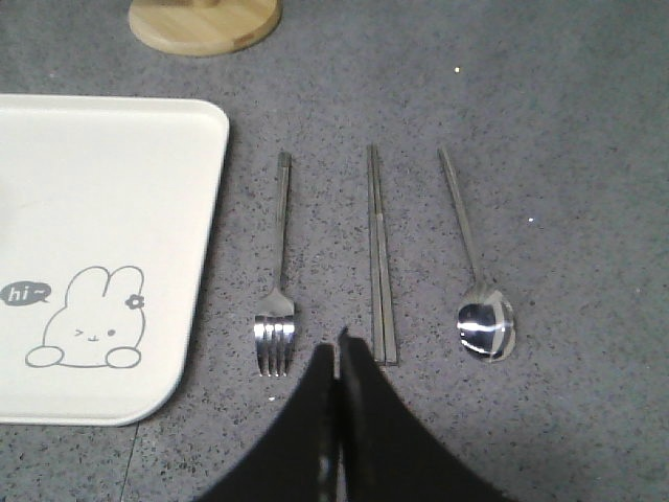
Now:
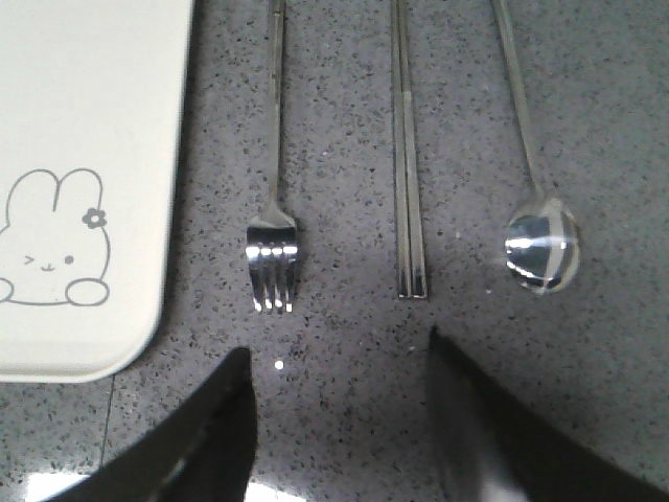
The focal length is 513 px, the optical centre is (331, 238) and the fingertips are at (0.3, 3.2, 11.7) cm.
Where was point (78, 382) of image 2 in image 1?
[111, 424]
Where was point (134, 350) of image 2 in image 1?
[158, 401]
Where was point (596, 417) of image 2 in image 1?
[538, 461]
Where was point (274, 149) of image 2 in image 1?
[278, 253]
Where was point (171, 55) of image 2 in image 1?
[205, 189]
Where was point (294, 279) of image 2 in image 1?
[290, 349]
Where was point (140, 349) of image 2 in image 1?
[163, 400]
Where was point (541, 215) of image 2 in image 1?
[485, 303]
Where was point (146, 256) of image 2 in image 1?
[173, 330]
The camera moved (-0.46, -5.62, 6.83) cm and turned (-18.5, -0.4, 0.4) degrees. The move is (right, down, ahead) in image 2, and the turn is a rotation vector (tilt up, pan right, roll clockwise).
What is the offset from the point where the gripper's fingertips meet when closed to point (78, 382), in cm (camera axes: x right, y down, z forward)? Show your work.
Same point in image 1: (111, 424)
Lens distortion: small
Corrected for the turn = (111, 424) rotated by (18.5, 0.4, -0.4) degrees = (129, 252)
Disparity in y = 252 − 382 = -130 px
Pixels from centre = 252 − 238 = 14 px
Depth = (focal length × move down − pixels from centre × move ahead) / disparity = (513 × (-5.62) − 14 × 6.83) / (-130) = (-2883.06 − 95.62) / (-130) = -2978.68 / (-130) = 22.9 cm
Right of the camera ≈ -11.1 cm
Down from the camera ≈ 6.3 cm
Offset = (right, down, depth) − fingertips = (-11.1, 6.3, 22.9) − (0.3, 3.2, 11.7) = (-11.4, 3.1, 11.2) cm
Between the fingers? no
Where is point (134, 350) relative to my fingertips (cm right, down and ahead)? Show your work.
Same point in image 1: (158, 401)
Lens distortion: small
Corrected for the turn = (158, 401) rotated by (18.5, 0.4, -0.4) degrees = (171, 231)
Disparity in y = 231 − 350 = -119 px
Pixels from centre = 231 − 238 = -7 px
Depth = (focal length × move down − pixels from centre × move ahead) / disparity = (513 × (-5.62) − (-7) × 6.83) / (-119) = (-2883.06 − (-47.81)) / (-119) = -2835.25 / (-119) = 23.8 cm
Right of the camera ≈ -9.0 cm
Down from the camera ≈ 5.1 cm
Offset = (right, down, depth) − fingertips = (-9.0, 5.1, 23.8) − (0.3, 3.2, 11.7) = (-9.3, 1.9, 12.1) cm
Between the fingers? no
